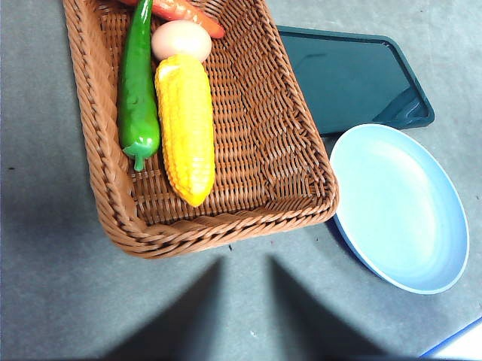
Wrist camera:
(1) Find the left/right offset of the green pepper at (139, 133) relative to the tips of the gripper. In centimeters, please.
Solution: 8.4 to the left
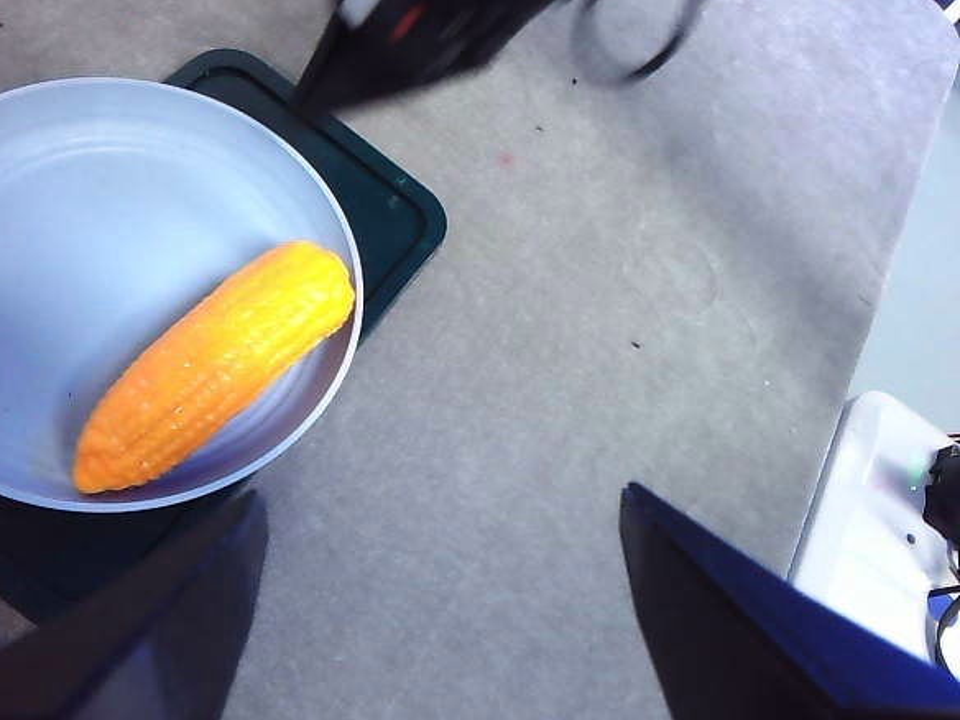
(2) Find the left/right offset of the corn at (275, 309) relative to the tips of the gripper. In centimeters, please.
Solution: 6.9 to the left
